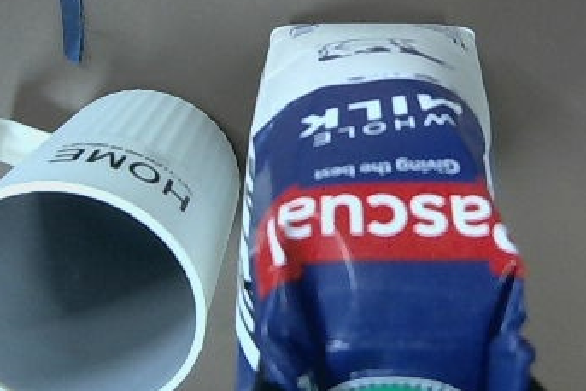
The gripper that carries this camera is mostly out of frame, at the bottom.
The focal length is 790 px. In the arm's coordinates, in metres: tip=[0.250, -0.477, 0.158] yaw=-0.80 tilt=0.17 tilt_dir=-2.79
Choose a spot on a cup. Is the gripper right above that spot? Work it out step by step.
Cup: pixel (76, 275)
Spot straight below the gripper: (387, 143)
Gap right in the image ≈ -0.119 m
Gap up in the image ≈ -0.043 m
Image right, in the arm's axes = (cos(yaw), sin(yaw)) = (cos(-0.80), sin(-0.80)) = (0.697, -0.717)
Image up, in the arm's axes = (-sin(yaw), cos(yaw)) = (0.717, 0.697)
Move = gap right · image right + gap up · image up = -0.119 · (0.697, -0.717) + (-0.043) · (0.717, 0.697) = (-0.114, 0.055) m
Goal = tip + move = (0.250, -0.477) + (-0.114, 0.055) = (0.136, -0.422) m
Distance to move = √((-0.114)² + 0.055²) = 0.127 m
Lined up (within 0.02 m)? 0.127 ≥ 0.02, so no
